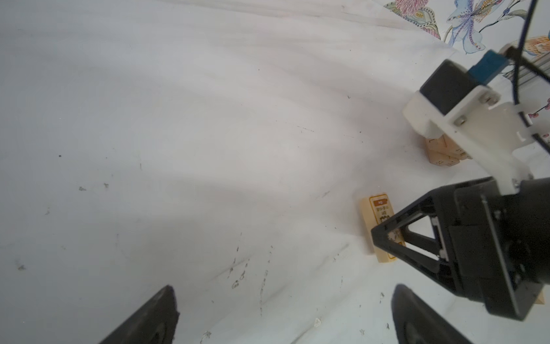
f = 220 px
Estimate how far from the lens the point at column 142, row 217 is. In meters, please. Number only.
0.166

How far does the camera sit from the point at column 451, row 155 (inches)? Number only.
12.2

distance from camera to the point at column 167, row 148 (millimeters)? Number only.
191

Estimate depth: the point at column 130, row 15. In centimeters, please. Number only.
22.7

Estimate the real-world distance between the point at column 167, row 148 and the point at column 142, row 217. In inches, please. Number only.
2.2

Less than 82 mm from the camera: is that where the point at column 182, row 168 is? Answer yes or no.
no

